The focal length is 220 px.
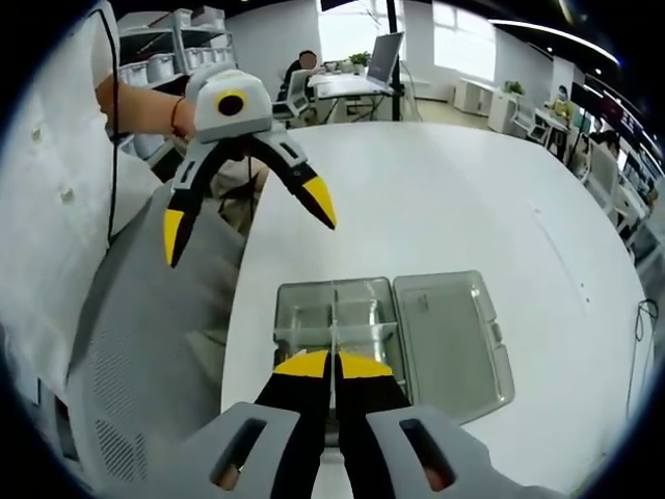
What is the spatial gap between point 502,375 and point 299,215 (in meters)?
0.368

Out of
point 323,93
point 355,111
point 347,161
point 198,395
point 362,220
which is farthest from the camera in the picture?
point 355,111

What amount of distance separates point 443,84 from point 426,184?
482.6 centimetres

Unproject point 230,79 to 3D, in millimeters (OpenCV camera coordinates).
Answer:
(-91, -153, 131)

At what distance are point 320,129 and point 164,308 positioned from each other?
654 mm

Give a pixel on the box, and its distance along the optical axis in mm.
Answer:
[357, 311], 246 mm

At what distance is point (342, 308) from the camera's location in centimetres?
25.1

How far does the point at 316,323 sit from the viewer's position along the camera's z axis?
0.242m

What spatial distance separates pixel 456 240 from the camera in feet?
0.984

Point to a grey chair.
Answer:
(136, 342)

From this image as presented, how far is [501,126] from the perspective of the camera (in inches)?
87.79

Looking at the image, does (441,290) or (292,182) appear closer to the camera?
(292,182)

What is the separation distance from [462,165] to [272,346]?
21.38 inches

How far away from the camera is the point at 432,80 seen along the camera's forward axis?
311.1 centimetres

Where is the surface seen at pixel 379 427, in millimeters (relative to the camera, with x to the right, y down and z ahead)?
(13, 49, 47)

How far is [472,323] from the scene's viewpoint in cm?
19.7

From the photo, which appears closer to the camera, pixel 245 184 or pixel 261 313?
pixel 261 313

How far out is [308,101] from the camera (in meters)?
2.167

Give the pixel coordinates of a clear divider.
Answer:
(334, 307)

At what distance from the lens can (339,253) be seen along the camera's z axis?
1.006ft
